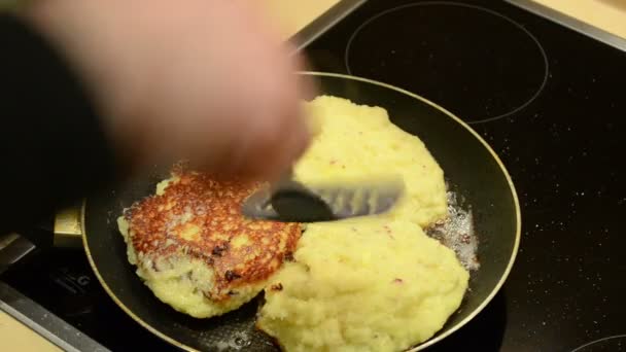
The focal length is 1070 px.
How much distance separates the camera from the pan handle? A rough figure will do.
0.67 m

Tell me the distance from the viewpoint to the raw potato batter at (373, 156). A rough figure will do.
0.70 m

Relative to the camera, is the surface at (23, 1) farther off than the surface at (391, 247)?
Nope

What's the depth to the metal spatula? A rough figure will do.
0.67 m

What's the distance to the surface at (349, 301) from the camera position? A rough figure will do.
0.61 m

